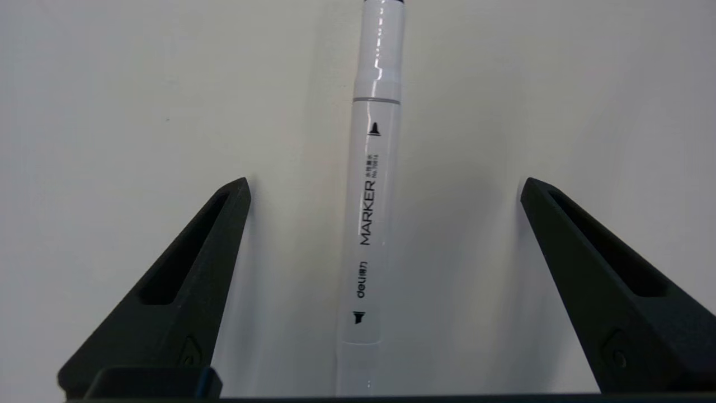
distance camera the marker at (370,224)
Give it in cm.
~11.8 cm
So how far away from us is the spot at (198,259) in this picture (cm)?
~8.3 cm
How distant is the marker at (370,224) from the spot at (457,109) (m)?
~0.053 m
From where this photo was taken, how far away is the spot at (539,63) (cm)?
~12.8 cm
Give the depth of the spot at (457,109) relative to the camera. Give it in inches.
~5.1 in
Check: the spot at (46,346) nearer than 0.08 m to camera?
No
